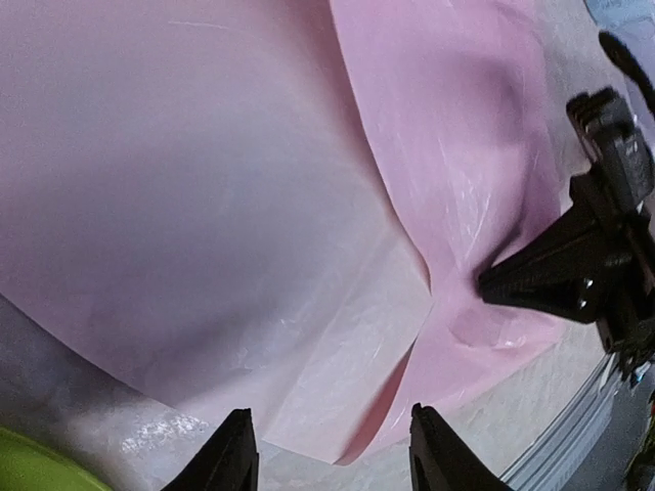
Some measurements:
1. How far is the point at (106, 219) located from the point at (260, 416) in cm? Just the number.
10.5
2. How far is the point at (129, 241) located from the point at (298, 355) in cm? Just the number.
8.6
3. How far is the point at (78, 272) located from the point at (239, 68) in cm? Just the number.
10.8
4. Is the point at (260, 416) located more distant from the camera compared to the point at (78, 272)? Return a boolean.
True
